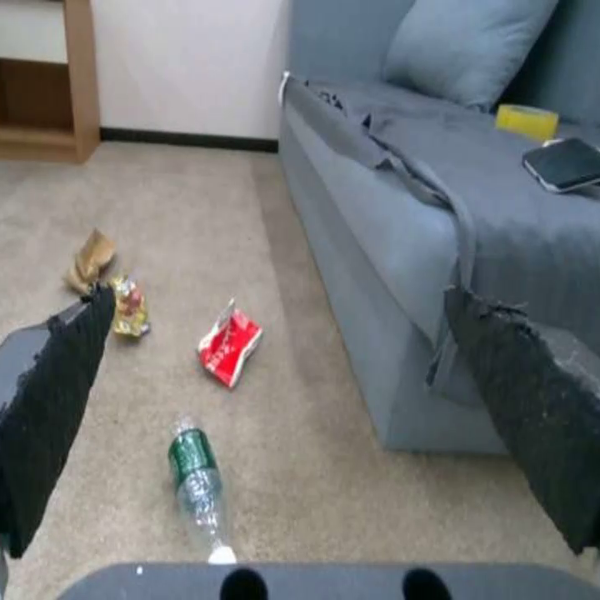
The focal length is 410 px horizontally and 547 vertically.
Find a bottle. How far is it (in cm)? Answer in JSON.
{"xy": [194, 467], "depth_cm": 51.4}
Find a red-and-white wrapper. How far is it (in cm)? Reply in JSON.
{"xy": [230, 342], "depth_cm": 78.0}
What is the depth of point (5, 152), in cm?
155.3
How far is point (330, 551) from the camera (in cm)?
51.9
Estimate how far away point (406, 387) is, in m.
0.589
